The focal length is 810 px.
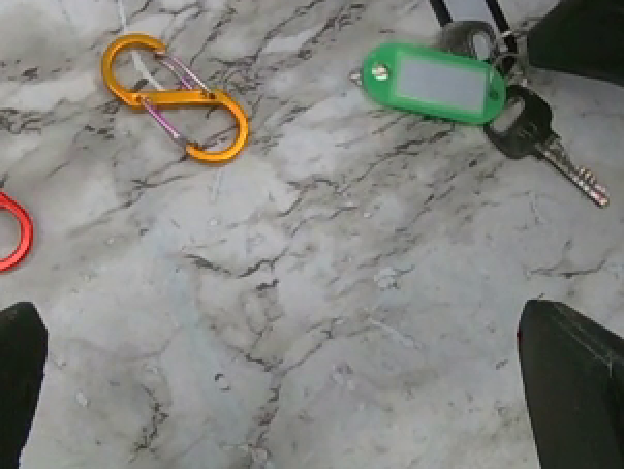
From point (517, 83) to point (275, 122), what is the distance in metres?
0.087

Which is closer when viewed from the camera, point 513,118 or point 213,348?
point 213,348

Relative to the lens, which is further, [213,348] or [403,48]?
[403,48]

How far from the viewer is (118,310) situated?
241mm

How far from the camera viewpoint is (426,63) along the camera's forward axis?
267 millimetres

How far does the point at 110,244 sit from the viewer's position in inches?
9.57

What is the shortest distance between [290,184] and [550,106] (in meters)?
0.097

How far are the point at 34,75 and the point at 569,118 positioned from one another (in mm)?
178

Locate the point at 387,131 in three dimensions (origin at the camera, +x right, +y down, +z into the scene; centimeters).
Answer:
(2.5, -3.4, 26.6)

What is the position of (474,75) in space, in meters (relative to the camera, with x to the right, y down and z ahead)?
(0.054, -0.053, 0.268)

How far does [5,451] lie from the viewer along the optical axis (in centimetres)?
13.0

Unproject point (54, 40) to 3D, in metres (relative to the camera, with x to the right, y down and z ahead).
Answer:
(-0.079, -0.060, 0.250)

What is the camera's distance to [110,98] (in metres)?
0.250

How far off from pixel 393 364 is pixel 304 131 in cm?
7.9

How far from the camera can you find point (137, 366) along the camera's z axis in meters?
0.239

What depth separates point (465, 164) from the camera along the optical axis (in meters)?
0.270

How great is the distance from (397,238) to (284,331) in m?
0.047

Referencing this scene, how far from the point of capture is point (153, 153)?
0.820ft

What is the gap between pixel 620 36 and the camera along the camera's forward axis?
0.754ft

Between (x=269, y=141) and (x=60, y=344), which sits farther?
(x=269, y=141)

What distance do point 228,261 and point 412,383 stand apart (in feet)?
0.226
